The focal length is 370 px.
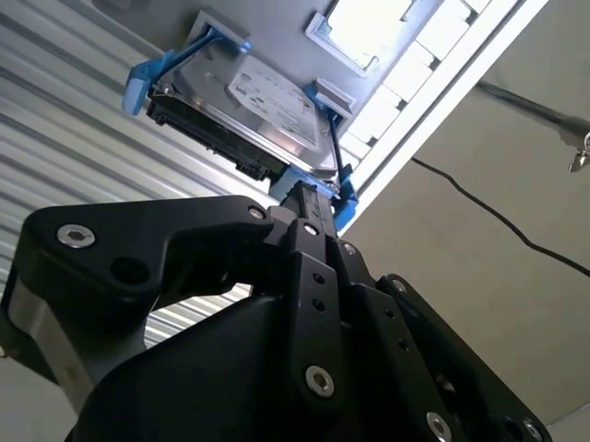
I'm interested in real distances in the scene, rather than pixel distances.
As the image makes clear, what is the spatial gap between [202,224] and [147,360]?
0.040 metres

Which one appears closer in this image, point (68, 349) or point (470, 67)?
point (68, 349)

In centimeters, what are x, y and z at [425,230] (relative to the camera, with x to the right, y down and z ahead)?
(49.4, 4.2, 136.5)

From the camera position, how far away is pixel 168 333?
1.534 feet

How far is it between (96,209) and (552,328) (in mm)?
2104

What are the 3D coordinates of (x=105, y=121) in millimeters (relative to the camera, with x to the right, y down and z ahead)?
(-168, -88, 324)

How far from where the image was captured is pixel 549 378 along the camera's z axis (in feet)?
6.278

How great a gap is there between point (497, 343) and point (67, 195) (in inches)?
76.02

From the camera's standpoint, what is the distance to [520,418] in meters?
0.081

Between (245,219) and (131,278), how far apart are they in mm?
39

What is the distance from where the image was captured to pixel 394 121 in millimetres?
324

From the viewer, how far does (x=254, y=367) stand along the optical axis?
0.234ft

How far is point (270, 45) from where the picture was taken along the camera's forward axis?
0.279m

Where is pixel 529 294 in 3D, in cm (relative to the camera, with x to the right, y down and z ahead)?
(101.9, 32.3, 156.1)

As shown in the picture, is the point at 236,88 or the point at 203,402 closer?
the point at 203,402

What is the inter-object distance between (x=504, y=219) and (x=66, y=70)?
4.643 ft

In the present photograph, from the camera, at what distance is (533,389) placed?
1.955 metres

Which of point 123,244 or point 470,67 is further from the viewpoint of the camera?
point 470,67

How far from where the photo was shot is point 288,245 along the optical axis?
4.45 inches

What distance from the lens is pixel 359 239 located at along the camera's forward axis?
138.3cm

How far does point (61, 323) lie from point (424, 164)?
1.256 meters

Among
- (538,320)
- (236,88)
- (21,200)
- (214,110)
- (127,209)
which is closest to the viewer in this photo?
(127,209)

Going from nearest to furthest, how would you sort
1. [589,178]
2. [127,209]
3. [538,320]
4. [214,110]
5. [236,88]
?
[127,209]
[214,110]
[236,88]
[589,178]
[538,320]
